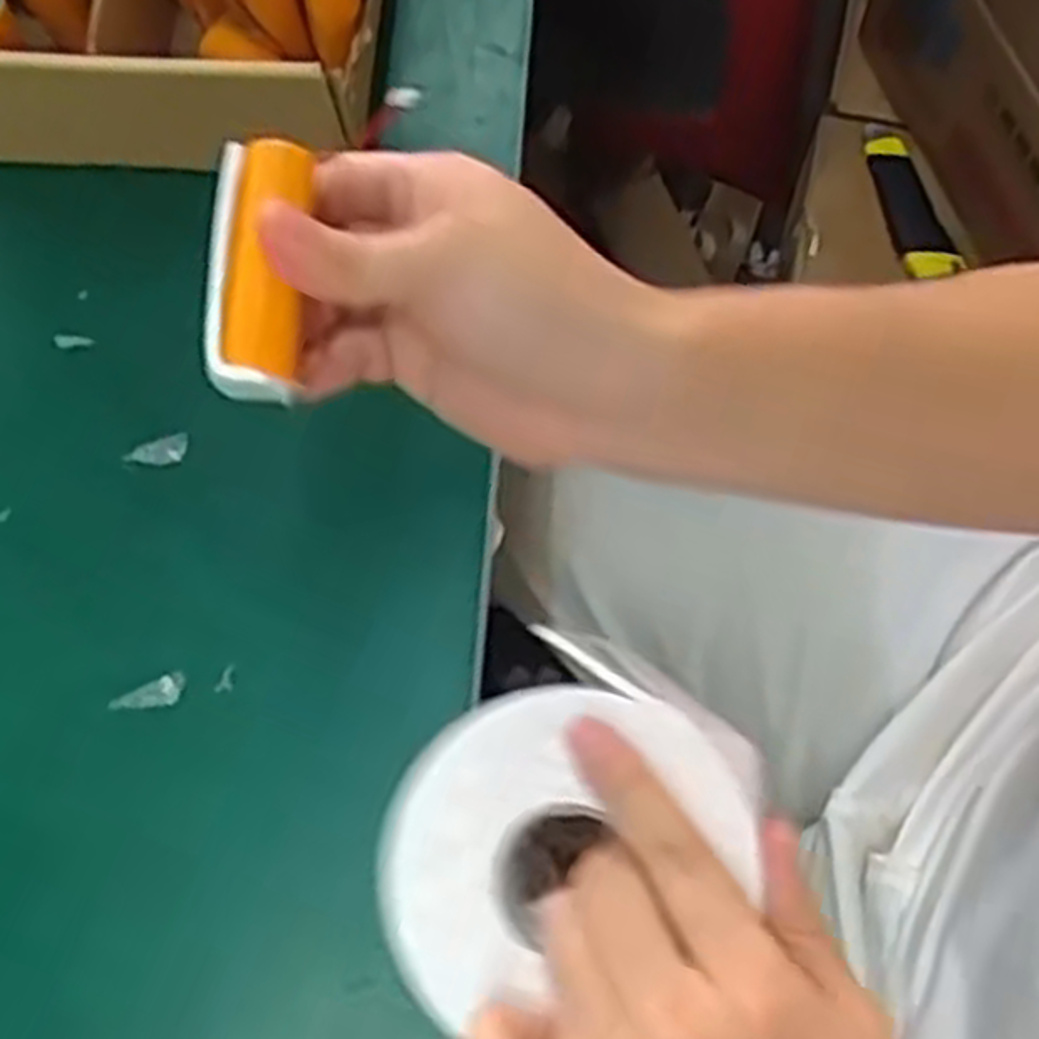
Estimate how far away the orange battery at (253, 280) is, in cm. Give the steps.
Opposite edges: (269, 138), (250, 397)
True size ≈ 7.3 cm
Apparent size = √((269 − 250)² + (397 − 138)²) = 260 px
Focal length ≈ 1270 px
Distance = focal length × true size / apparent size = 1270 × 7.3 / 260 = 35.7 cm
